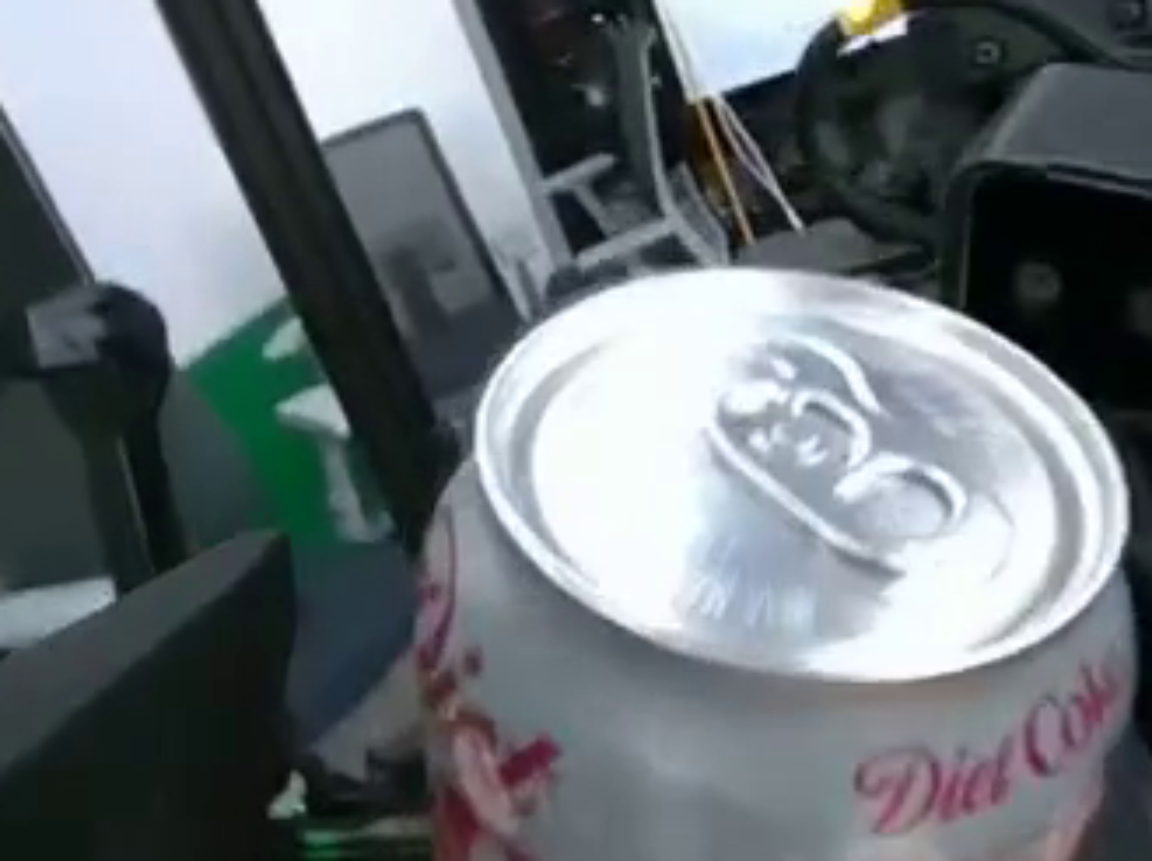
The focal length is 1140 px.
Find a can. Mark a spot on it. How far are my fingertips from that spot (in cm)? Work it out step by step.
Where the fingertips would meet: at (730, 578), depth ≈ 10.9 cm
Can: at (775, 645), depth ≈ 8.2 cm
Forward = object depth − fingertip depth = 8.2 − 10.9 = -2.7 cm
Right of the fingertips ≈ 0.1 cm
Down from the fingertips ≈ 0.0 cm
Total distance = √(forward² + right² + down²) = √((-2.7)² + 0.1² + 0.0²) = 2.7 cm
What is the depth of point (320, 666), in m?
1.73
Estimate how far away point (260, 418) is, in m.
2.29
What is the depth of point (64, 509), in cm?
172.1
